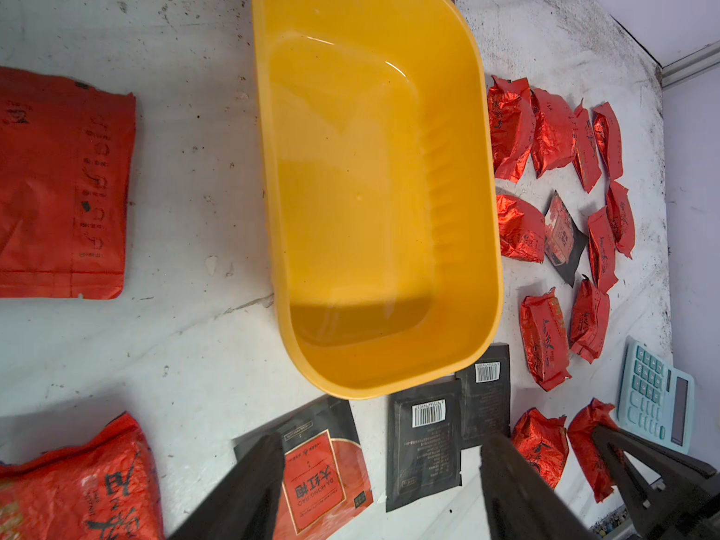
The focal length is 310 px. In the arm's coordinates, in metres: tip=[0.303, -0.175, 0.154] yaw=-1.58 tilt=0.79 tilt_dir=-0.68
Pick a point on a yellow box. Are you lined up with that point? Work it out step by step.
Yellow box: at (373, 97)
Spot straight below the gripper: (277, 379)
Error right in the image ≈ 0.066 m
Error up in the image ≈ 0.206 m
Image right, in the arm's axes = (cos(yaw), sin(yaw)) = (cos(-1.58), sin(-1.58)) = (-0.009, -1.000)
Image up, in the arm's axes = (-sin(yaw), cos(yaw)) = (1.000, -0.009)
Move = error right × image right + error up × image up = 0.066 × (-0.009, -1.000) + 0.206 × (1.000, -0.009) = (0.205, -0.068) m
Target = tip + move = (0.303, -0.175) + (0.205, -0.068) = (0.508, -0.243) m
Length of the move = √(0.205² + (-0.068)²) = 0.216 m
Lined up (within 0.02 m)? 0.216 ≥ 0.02, so no
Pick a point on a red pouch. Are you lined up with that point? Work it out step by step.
Red pouch: at (51, 129)
Spot straight below the gripper: (277, 379)
Error right in the image ≈ -0.113 m
Error up in the image ≈ 0.121 m
Image right, in the arm's axes = (cos(yaw), sin(yaw)) = (cos(-1.58), sin(-1.58)) = (-0.009, -1.000)
Image up, in the arm's axes = (-sin(yaw), cos(yaw)) = (1.000, -0.009)
Move = error right × image right + error up × image up = -0.113 × (-0.009, -1.000) + 0.121 × (1.000, -0.009) = (0.122, 0.112) m
Target = tip + move = (0.303, -0.175) + (0.122, 0.112) = (0.425, -0.063) m
Length of the move = √(0.122² + 0.112²) = 0.166 m
Lined up (within 0.02 m)? 0.166 ≥ 0.02, so no
